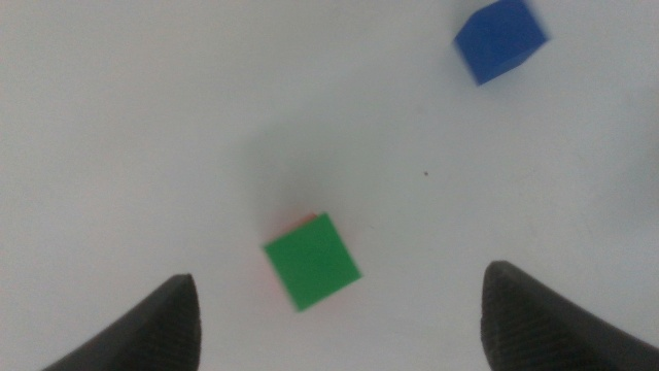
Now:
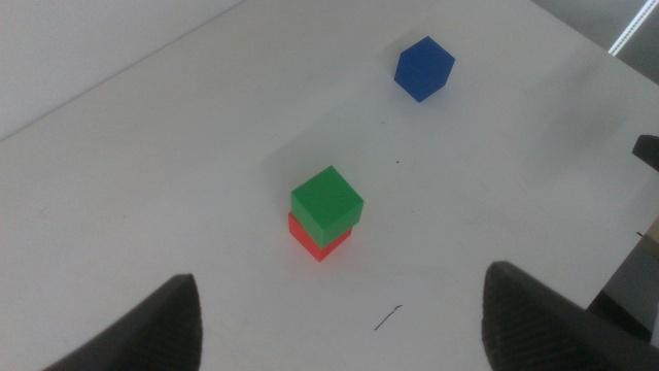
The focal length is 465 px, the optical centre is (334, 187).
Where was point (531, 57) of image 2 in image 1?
[651, 38]
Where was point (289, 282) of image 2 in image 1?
[254, 323]
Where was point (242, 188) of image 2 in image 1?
[214, 177]
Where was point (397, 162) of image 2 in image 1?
[428, 173]
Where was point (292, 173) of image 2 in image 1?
[284, 166]
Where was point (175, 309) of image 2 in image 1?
on the gripper
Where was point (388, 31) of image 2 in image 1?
out of view
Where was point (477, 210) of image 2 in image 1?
[519, 262]
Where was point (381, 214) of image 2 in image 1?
[391, 247]
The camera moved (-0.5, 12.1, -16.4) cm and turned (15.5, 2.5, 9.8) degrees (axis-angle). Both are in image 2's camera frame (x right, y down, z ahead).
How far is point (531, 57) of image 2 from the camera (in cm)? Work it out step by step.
Same point in image 1: (651, 38)
Lens distortion: small
With the camera's turn undone = (651, 38) rotated by (-15.5, -2.5, -9.8) degrees = (588, 125)
Disparity in y = 125 - 57 = 68 px
Pixels from centre = 125 - 187 = -62 px
Depth = (focal length × move down - pixels from centre × move ahead) / disparity = (465 × 12.1 - (-62) × (-16.4)) / 68 = (5626.5 - 1016.8) / 68 = 4609.7 / 68 = 67.8 cm
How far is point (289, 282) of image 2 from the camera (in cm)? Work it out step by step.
Same point in image 1: (254, 323)
Lens distortion: small
With the camera's turn undone = (254, 323) rotated by (-15.5, -2.5, -9.8) degrees = (260, 493)
Disparity in y = 493 - 282 = 211 px
Pixels from centre = 493 - 187 = 306 px
Depth = (focal length × move down - pixels from centre × move ahead) / disparity = (465 × 12.1 - 306 × (-16.4)) / 211 = (5626.5 - (-5018.4)) / 211 = 10644.9 / 211 = 50.4 cm
